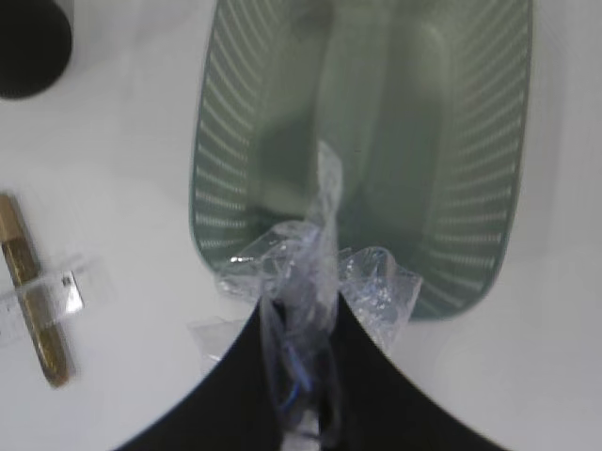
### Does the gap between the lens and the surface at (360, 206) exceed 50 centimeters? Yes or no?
No.

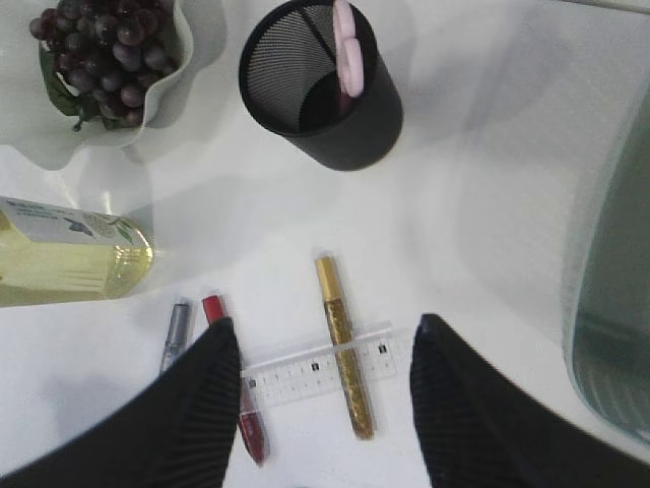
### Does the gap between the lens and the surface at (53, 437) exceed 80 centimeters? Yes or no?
No.

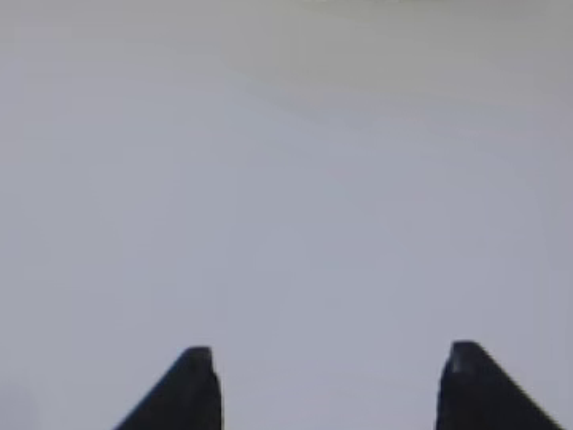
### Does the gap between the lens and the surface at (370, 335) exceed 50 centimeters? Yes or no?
No.

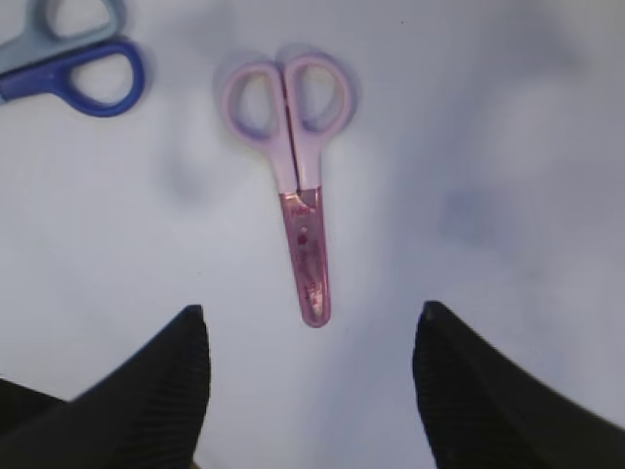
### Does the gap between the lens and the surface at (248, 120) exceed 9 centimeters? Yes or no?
Yes.

